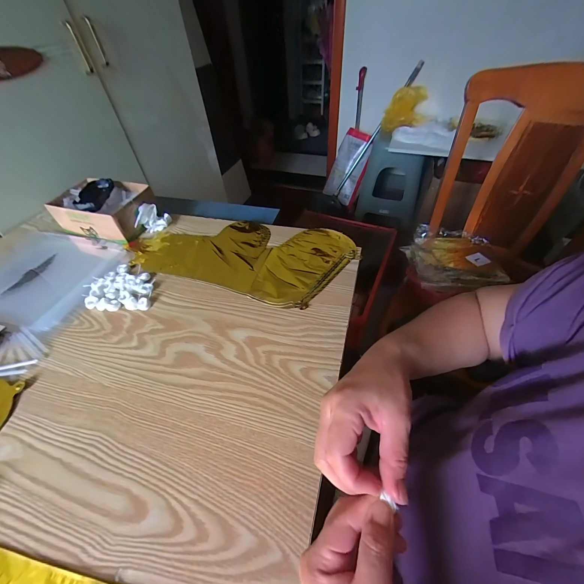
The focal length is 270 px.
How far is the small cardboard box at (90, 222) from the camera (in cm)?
59.9
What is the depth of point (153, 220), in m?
0.570
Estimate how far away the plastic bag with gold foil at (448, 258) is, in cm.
84.1
